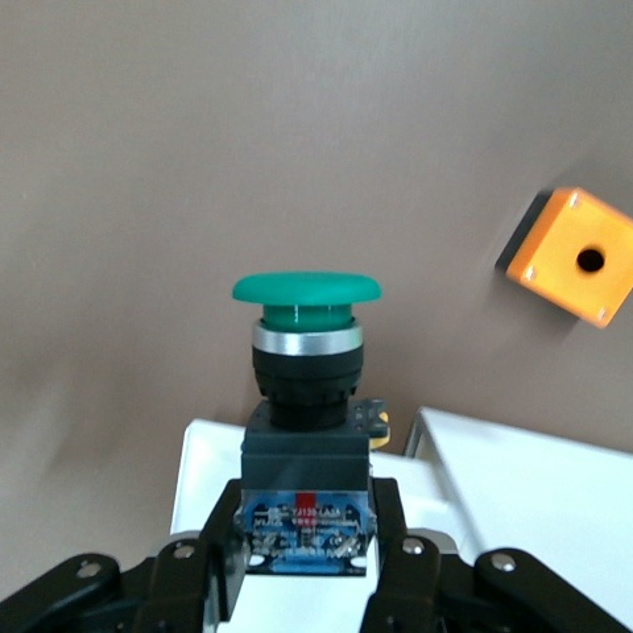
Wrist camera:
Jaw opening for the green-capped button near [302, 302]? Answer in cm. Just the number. 1.6
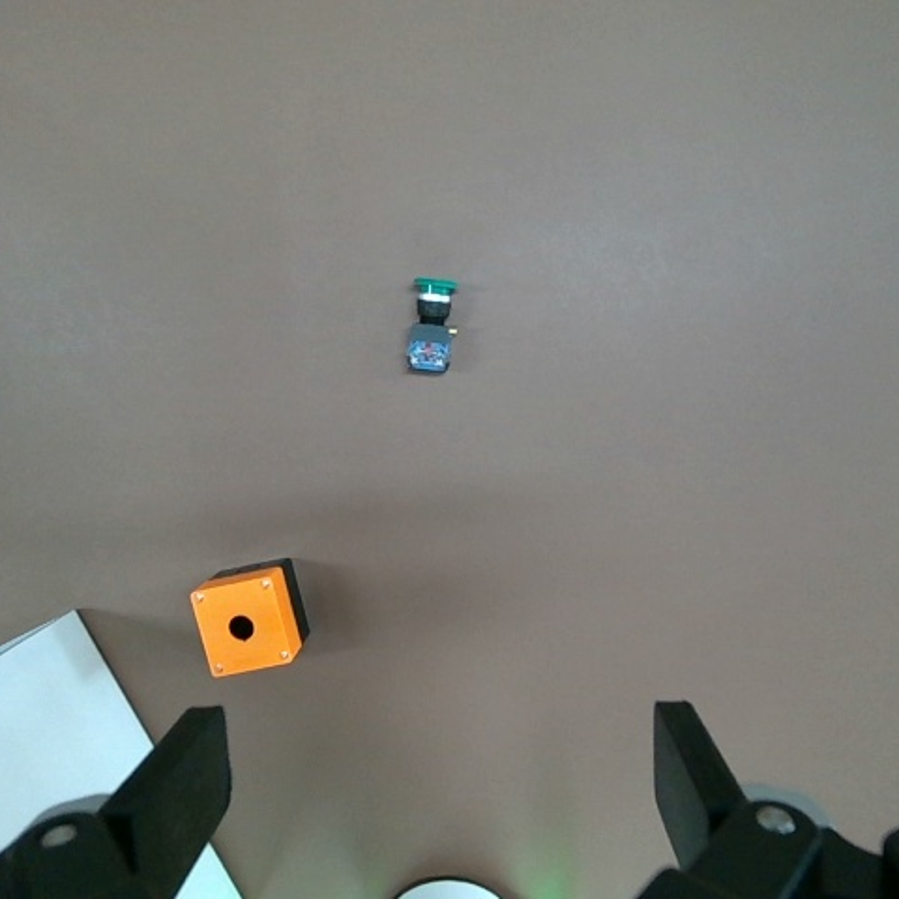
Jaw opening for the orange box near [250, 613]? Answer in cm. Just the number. 8.8
